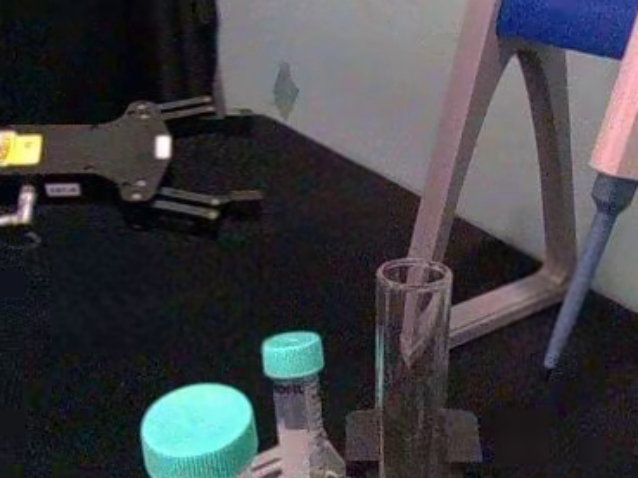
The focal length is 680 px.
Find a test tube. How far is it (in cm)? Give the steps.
Position in the image: (412, 369)
Endpoints: (377, 413), (445, 413)
Size in the image = 445 - 377 = 68 px
Actual size ≈ 1.4 cm
Distance = focal length · actual size / size in the image = 680 · 1.4 / 68 = 14.0 cm
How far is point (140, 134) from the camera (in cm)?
40.7
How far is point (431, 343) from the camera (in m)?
0.138
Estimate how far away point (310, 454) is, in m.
0.252
